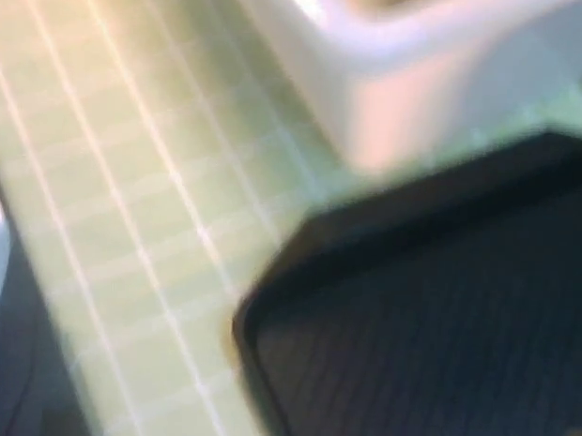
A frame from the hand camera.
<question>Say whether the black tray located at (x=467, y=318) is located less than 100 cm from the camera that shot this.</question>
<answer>yes</answer>
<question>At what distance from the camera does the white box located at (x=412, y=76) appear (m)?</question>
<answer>~0.478 m</answer>
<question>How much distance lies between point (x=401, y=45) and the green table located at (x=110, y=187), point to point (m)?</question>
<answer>~0.226 m</answer>
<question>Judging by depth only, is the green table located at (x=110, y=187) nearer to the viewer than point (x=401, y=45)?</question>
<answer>no</answer>
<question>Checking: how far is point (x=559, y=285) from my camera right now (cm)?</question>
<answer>~50.7 cm</answer>
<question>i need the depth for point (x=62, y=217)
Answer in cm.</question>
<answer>~54.9 cm</answer>
